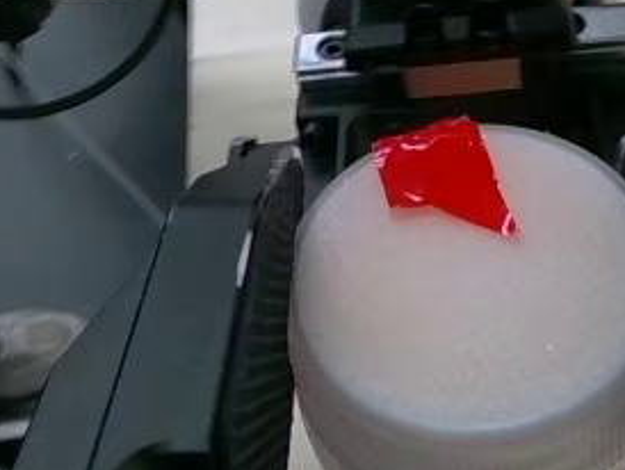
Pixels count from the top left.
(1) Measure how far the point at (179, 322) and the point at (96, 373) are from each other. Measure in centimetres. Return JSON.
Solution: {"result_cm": 0.7}
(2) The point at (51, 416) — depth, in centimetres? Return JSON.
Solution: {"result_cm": 6.5}
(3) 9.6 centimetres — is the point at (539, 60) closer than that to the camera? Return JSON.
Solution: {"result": false}
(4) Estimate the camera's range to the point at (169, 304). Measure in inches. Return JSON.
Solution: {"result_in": 2.8}
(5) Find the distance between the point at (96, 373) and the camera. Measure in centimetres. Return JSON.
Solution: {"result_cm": 6.7}
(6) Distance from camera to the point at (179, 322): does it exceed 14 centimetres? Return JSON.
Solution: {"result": false}
